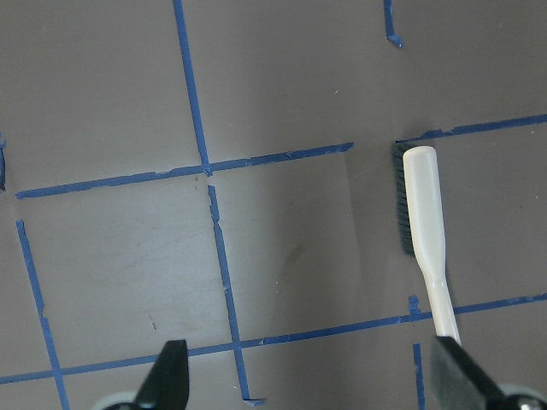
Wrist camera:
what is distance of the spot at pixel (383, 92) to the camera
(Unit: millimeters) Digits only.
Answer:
484
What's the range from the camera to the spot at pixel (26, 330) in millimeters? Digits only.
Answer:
512
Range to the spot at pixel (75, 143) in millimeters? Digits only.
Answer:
478
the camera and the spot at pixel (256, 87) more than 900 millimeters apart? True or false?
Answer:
False
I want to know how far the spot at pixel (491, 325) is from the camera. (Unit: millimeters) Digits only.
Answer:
539
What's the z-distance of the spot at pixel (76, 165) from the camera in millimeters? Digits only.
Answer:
482
